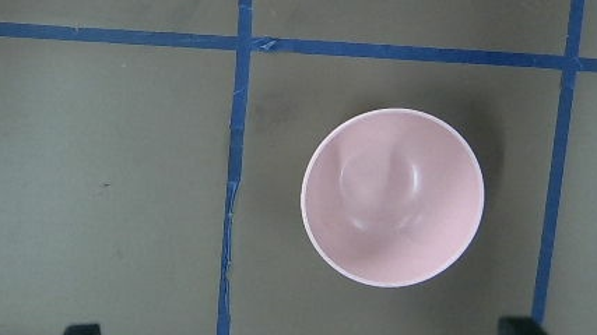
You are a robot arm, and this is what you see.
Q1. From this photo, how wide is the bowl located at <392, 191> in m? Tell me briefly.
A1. Probably around 0.118 m.

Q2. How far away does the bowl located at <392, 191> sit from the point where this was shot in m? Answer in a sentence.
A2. The bowl located at <392, 191> sits about 0.475 m away.

